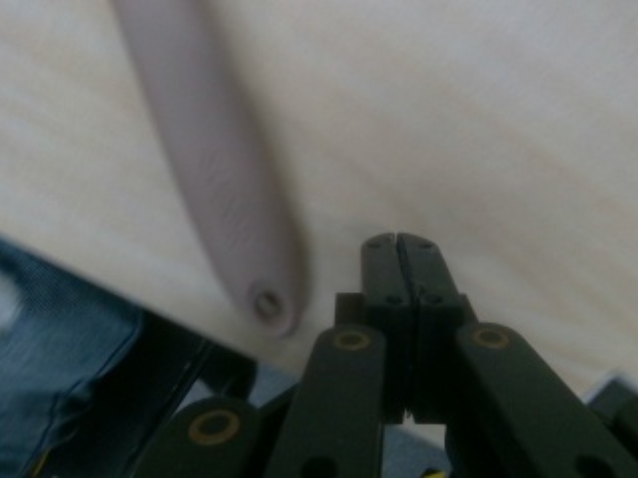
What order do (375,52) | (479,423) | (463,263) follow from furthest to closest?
(463,263) → (375,52) → (479,423)

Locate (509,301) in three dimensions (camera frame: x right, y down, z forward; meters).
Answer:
(0.063, 0.021, 0.137)

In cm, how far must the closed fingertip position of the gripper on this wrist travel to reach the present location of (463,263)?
3.6

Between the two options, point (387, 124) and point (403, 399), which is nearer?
point (403, 399)

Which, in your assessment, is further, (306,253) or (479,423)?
(306,253)

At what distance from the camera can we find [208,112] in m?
0.115

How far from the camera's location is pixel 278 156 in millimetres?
129

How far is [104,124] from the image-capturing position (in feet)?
0.427

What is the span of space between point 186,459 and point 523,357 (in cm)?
4.9

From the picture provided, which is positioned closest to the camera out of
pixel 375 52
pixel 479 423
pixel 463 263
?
pixel 479 423

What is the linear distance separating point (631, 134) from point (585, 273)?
1.74 inches

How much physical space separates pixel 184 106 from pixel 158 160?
25mm

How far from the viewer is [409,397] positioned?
0.081 metres

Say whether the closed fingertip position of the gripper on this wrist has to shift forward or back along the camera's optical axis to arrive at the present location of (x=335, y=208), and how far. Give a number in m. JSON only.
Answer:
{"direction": "forward", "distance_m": 0.021}

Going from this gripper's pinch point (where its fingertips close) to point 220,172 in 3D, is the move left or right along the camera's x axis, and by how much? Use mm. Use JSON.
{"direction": "left", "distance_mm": 45}

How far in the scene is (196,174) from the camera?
0.391 ft

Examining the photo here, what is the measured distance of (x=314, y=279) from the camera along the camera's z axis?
0.133 m

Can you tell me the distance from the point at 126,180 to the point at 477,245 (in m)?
0.109

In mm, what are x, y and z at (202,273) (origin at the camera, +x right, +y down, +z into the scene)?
(-38, 11, 146)

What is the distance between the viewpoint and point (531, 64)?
10.8 centimetres

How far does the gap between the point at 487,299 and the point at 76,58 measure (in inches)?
5.54

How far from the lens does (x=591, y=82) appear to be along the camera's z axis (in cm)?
10.7

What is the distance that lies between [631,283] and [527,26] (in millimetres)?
85

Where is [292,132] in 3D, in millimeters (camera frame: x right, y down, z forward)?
(-7, -31, 125)

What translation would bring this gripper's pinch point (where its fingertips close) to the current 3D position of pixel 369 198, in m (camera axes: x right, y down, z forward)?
(-0.003, -0.019, 0.019)

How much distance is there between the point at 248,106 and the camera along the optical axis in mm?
123

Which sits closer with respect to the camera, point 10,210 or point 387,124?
point 387,124
